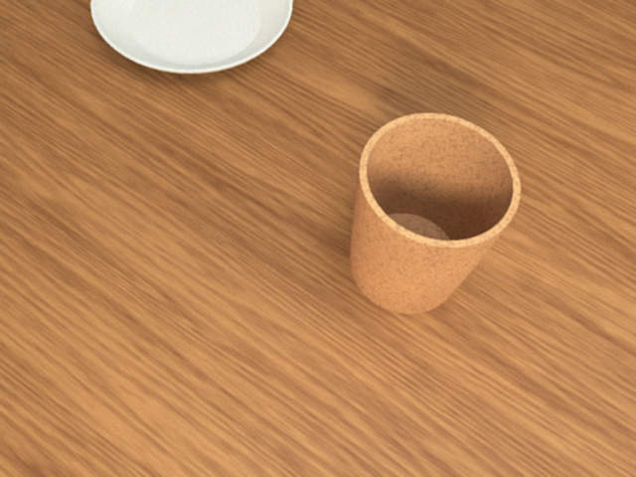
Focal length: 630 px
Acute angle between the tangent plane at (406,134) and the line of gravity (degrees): 2°
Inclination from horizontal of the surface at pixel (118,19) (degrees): 32°
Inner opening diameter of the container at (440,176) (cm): 8.6 centimeters
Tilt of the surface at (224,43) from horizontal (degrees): 0°
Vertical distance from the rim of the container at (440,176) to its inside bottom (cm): 10.2 centimeters
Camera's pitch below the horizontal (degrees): 61°
